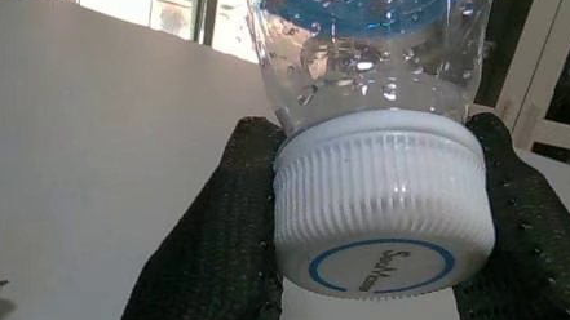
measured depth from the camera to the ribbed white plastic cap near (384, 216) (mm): 62
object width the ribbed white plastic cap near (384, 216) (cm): 3
